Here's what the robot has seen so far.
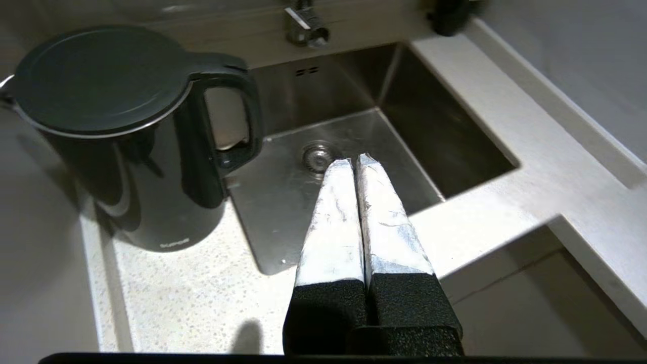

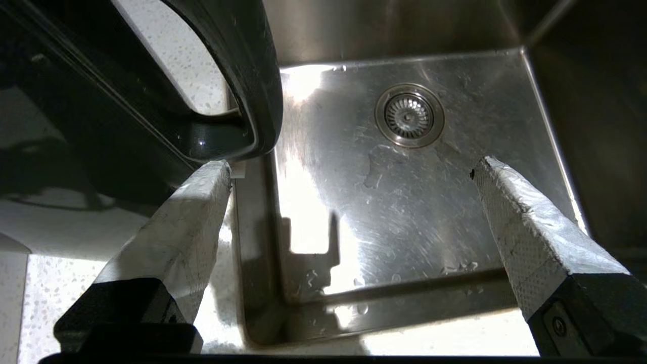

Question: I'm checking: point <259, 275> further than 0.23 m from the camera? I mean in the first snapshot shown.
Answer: yes

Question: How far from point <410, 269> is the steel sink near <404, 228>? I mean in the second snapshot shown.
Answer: 0.060 m

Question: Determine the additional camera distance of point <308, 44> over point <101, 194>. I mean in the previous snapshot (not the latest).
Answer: 0.306 m

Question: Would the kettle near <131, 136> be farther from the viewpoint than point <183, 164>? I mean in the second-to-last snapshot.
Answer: no

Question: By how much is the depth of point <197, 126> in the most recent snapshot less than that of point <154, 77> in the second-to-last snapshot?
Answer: 0.083 m

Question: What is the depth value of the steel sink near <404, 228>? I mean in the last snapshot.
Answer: 0.490 m

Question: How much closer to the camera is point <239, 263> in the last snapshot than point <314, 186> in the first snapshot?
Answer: 0.499 m

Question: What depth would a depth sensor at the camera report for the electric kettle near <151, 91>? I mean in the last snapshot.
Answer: 0.152 m

